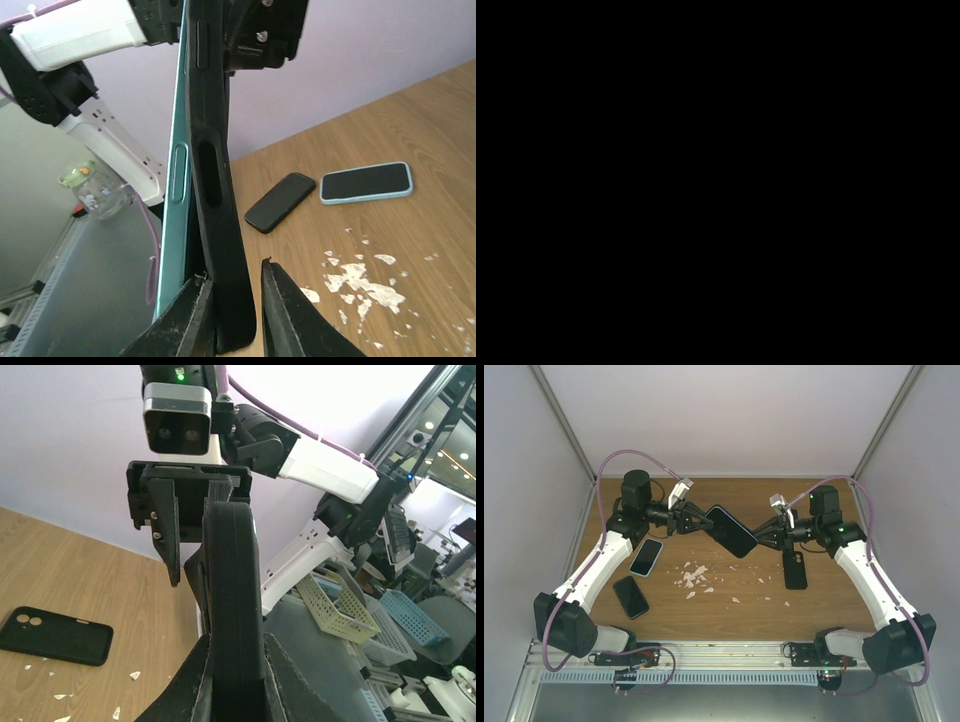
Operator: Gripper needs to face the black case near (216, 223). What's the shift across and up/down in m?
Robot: 0.007 m left / 0.025 m up.
